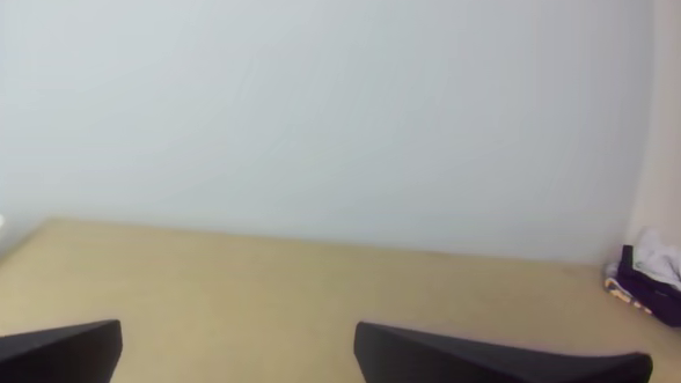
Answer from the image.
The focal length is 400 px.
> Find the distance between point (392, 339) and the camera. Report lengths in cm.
Roughly 9.0 cm.
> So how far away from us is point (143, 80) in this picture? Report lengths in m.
Roughly 0.597 m.
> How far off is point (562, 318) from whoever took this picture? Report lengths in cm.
Roughly 46.6 cm.
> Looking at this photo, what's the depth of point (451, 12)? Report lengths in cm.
Roughly 68.4 cm.
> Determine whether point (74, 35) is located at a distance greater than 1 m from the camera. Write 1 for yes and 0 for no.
0
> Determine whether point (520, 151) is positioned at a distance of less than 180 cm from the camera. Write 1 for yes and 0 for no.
1
